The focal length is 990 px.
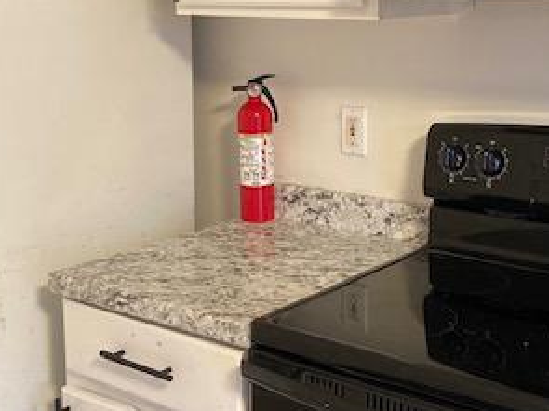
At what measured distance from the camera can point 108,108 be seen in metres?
2.19

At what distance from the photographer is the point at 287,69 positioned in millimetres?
2303

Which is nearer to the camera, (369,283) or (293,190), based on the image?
(369,283)

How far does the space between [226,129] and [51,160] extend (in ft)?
1.72

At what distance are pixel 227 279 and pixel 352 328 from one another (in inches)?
13.8

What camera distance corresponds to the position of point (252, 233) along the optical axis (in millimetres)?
2198

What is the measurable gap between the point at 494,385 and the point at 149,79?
1212mm

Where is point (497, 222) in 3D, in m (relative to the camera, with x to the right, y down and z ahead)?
(0.43, 0.03, 1.90)

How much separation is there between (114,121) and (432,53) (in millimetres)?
715

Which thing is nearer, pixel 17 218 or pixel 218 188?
pixel 17 218

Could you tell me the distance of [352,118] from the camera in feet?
7.16

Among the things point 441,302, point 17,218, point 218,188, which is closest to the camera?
point 441,302

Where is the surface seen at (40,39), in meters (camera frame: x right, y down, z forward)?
(-0.47, -0.34, 2.03)

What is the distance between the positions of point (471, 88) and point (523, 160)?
0.22 metres

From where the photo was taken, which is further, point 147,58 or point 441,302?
point 147,58

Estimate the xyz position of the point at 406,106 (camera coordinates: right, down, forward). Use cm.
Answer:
(28, -21, 209)

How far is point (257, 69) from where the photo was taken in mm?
2366

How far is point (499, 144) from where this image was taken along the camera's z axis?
6.17 ft

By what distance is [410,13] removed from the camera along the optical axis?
6.07 ft

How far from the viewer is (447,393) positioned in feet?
4.51

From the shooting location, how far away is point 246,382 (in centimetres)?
164

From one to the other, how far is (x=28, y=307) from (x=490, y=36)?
109 cm

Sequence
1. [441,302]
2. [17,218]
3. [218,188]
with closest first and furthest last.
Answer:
[441,302] → [17,218] → [218,188]
